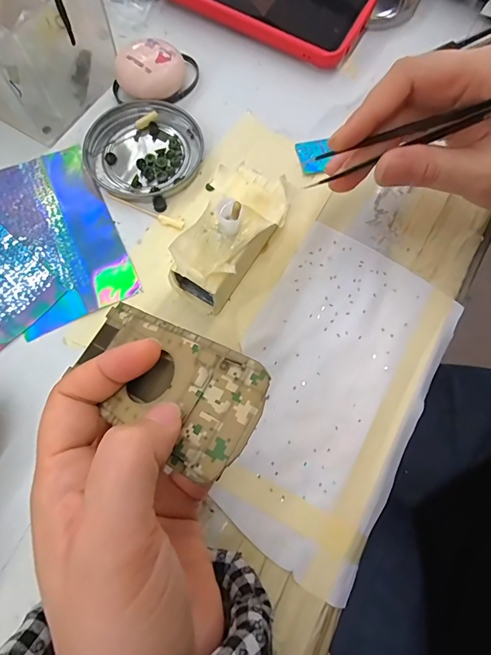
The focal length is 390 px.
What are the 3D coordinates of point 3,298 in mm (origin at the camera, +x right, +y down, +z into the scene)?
(-149, -18, 241)

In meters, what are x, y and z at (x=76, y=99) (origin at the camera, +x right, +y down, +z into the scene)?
(-0.120, -0.162, 0.281)

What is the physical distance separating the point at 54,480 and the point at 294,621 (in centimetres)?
13.5

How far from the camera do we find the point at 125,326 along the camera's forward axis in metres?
0.188

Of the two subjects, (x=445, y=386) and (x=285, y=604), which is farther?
(x=445, y=386)

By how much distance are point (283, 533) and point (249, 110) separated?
279 millimetres

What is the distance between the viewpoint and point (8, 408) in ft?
0.728

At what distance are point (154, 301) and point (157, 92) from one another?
153 millimetres

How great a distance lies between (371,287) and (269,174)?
0.106 meters

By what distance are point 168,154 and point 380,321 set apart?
0.183 m

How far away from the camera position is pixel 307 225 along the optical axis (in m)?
0.259

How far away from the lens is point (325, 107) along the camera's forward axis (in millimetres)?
293

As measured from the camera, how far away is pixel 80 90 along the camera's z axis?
11.06 inches

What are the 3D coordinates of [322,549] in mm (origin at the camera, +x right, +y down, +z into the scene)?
(39, 113, 201)

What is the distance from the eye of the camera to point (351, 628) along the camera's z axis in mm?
292

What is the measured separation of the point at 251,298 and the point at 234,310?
0.013 m

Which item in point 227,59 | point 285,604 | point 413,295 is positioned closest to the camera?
point 285,604

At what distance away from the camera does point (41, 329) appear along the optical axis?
0.237 meters

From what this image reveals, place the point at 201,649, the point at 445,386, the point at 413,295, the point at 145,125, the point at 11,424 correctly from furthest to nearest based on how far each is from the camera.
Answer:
1. the point at 445,386
2. the point at 145,125
3. the point at 413,295
4. the point at 11,424
5. the point at 201,649

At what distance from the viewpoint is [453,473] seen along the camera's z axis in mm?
354

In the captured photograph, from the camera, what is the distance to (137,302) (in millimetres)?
242

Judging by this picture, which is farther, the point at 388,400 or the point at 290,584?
the point at 388,400
